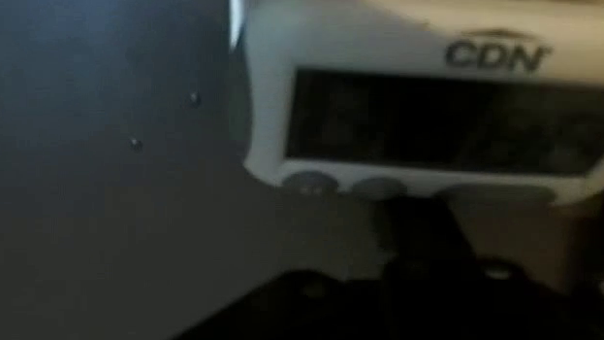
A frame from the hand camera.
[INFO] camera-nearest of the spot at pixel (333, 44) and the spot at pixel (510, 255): the spot at pixel (333, 44)
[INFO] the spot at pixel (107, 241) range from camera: 0.179 meters
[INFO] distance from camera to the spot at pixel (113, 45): 0.159 meters
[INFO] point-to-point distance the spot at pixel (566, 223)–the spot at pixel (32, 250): 0.133 meters
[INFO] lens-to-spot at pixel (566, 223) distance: 0.172 meters
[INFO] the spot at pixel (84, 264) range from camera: 0.182 meters
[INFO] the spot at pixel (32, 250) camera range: 0.181 meters
